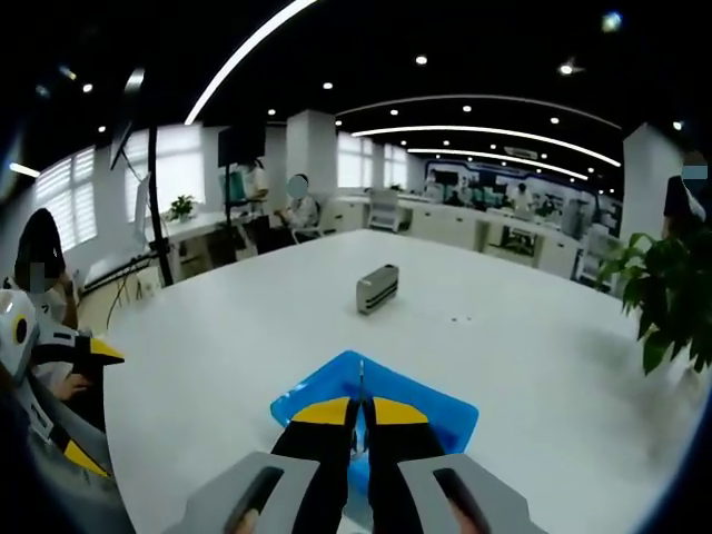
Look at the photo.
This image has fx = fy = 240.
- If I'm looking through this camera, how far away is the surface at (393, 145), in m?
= 5.579
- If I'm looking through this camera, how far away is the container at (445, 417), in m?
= 0.203
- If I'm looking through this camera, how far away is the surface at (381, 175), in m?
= 5.641
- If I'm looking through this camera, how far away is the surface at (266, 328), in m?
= 0.393
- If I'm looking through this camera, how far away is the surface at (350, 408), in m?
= 0.089
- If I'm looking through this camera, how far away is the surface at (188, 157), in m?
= 2.903
